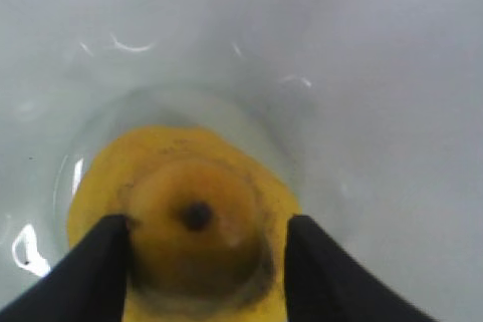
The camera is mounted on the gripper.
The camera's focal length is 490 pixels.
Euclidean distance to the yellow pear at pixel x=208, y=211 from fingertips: 24 millimeters.
